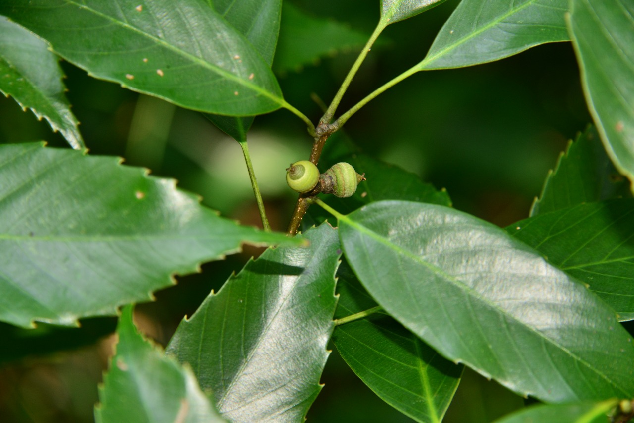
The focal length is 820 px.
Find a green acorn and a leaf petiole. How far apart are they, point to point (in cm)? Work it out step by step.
Green acorn: at (341, 180), depth: about 22.5 cm
Leaf petiole: at (255, 185), depth: about 23.7 cm
Offset in the image plane: about 2.5 cm
Depth offset = 23.7 - 22.5 = 1.2 cm
Total distance = sqrt(offset in the image plane^2 + depth offset^2) = sqrt(2.5^2 + 1.2^2) = 2.8 cm
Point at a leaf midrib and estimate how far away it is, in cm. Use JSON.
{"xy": [470, 291], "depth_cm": 20.3}
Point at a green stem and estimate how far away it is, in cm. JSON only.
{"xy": [352, 73], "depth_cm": 22.9}
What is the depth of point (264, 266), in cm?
22.2
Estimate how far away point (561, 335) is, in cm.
20.2
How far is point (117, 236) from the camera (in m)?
0.20
